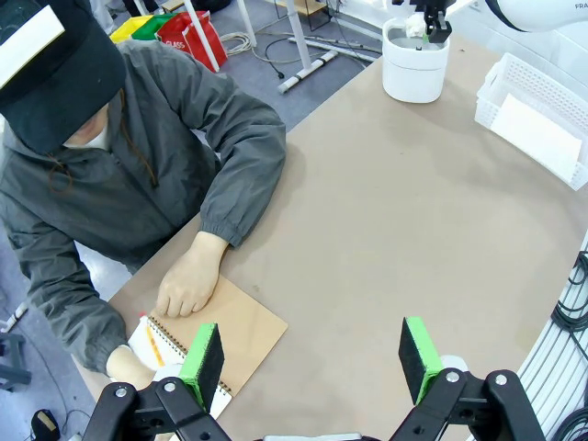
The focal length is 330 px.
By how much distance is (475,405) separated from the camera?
0.083 m

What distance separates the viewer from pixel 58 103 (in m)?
0.260

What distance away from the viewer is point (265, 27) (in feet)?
7.906

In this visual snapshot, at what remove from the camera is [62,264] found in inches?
18.70

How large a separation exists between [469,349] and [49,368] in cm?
201.9

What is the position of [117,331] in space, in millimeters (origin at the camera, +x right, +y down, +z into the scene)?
(-303, 183, 499)

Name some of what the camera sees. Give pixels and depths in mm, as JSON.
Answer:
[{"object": "bin", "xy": [415, 67], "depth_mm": 545}]

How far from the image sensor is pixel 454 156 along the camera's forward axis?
22.16 inches

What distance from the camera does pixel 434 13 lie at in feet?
1.376

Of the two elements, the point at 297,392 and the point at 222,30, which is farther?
the point at 222,30

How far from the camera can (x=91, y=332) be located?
1.525 ft

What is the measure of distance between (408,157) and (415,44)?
269mm

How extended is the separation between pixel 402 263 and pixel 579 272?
452 millimetres

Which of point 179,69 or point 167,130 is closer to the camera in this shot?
point 179,69

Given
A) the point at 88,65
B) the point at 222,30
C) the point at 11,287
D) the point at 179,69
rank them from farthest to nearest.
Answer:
the point at 222,30
the point at 11,287
the point at 179,69
the point at 88,65

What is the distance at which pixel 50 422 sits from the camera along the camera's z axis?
1216 millimetres

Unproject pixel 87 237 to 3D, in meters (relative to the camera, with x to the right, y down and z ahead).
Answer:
(-0.385, 0.023, 0.543)

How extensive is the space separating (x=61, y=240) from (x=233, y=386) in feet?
1.287
